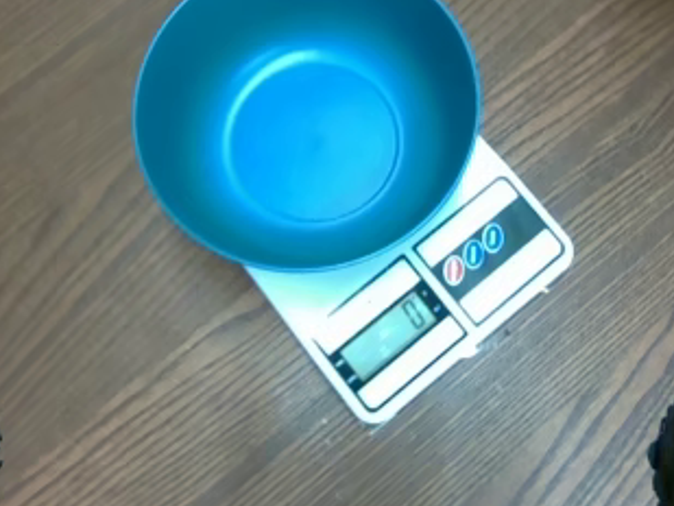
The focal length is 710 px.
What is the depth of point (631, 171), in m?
0.42
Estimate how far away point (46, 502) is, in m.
0.38
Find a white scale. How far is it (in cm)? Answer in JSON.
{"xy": [391, 315], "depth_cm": 38.7}
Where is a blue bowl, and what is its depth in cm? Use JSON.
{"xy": [308, 101], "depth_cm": 41.2}
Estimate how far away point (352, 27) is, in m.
0.40
